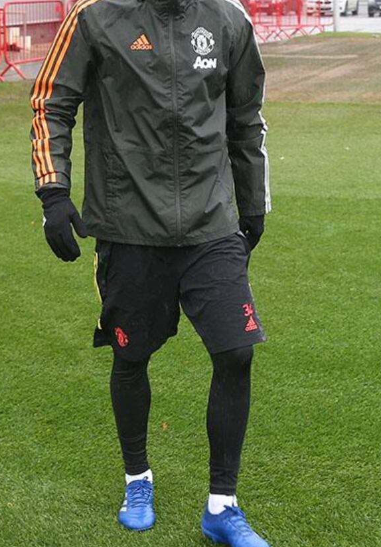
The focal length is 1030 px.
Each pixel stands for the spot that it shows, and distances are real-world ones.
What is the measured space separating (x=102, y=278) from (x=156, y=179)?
388mm

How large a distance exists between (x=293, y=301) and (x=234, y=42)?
266 centimetres

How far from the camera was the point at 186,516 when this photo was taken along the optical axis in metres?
3.52

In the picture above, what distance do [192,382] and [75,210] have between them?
1.61m

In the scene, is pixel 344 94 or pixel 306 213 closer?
pixel 306 213

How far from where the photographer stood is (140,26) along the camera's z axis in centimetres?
310

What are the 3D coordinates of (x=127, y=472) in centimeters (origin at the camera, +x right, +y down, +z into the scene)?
(-22, 68, 356)

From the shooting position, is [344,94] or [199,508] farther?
[344,94]

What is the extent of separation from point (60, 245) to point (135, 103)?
1.61ft

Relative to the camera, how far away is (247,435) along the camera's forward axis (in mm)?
4109

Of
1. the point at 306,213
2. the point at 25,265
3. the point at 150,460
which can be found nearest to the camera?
the point at 150,460

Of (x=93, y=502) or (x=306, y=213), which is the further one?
(x=306, y=213)

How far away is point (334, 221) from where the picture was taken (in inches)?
290

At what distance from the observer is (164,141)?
3.13m

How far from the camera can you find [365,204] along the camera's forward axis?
786cm

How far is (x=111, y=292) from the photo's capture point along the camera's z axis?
3.27 m

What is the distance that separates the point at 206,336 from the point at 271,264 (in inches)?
129

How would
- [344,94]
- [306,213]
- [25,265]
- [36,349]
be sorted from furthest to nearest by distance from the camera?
[344,94] > [306,213] > [25,265] > [36,349]

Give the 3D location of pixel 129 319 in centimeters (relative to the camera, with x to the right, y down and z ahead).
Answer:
(-19, 14, 327)

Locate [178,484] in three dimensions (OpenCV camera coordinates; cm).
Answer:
(-4, 76, 374)

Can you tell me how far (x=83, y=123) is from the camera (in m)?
3.36

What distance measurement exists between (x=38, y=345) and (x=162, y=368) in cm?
70

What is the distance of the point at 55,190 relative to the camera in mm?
3189
